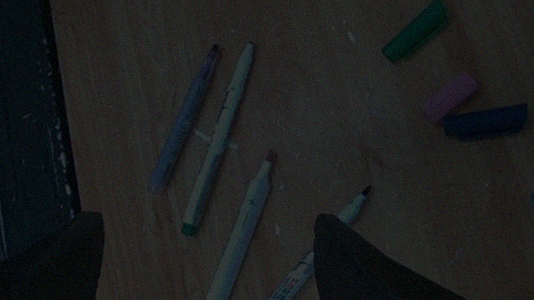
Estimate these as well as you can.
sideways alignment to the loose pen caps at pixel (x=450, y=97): right 126 mm
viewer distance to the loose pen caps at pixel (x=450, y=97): 290 mm
